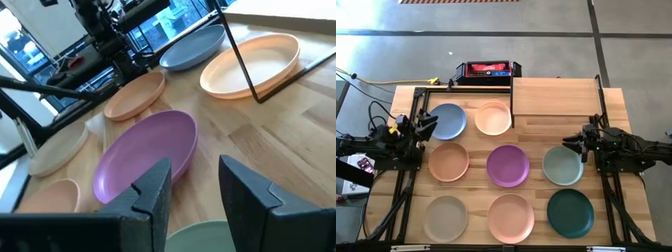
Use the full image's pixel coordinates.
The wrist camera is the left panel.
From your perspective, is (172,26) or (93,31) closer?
(93,31)

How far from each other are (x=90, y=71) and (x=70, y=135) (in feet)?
1.532

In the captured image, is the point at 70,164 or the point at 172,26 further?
the point at 172,26

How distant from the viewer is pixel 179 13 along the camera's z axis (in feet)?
10.427

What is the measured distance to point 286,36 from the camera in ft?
1.365

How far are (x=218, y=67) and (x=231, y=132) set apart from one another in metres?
0.216

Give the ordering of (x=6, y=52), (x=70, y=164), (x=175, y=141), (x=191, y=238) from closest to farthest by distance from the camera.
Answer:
(x=191, y=238)
(x=175, y=141)
(x=70, y=164)
(x=6, y=52)

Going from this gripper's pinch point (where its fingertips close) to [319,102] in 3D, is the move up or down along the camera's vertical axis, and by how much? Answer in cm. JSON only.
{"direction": "up", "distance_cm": 4.9}

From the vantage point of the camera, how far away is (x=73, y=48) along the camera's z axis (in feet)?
10.301

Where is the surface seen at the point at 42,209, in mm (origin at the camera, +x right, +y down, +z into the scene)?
(-241, 160, 436)

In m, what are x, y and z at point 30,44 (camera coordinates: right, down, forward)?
(-1.930, -1.145, 3.203)

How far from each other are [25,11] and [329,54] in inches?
136.80

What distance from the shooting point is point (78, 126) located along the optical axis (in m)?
0.664

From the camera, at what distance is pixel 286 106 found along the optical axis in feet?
1.035

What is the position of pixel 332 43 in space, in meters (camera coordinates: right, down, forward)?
(0.271, -0.135, 0.361)

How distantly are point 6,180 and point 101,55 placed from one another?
46.1 cm

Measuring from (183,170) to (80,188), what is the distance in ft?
0.794

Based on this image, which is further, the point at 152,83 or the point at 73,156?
the point at 152,83

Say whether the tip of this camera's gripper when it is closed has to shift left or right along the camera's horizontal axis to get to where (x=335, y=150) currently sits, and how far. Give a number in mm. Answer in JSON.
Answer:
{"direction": "right", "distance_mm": 164}

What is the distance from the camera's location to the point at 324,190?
0.211 m

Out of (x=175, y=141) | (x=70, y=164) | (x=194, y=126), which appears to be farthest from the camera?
(x=70, y=164)

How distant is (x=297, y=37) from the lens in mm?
433

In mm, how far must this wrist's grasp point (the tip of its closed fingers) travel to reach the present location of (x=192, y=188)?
197

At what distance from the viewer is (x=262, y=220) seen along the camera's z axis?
0.062 meters

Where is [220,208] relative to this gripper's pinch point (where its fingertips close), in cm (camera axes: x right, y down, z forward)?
(4.6, 7.5, 14.5)

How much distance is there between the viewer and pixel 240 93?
0.370 m

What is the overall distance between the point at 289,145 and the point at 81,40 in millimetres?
3345
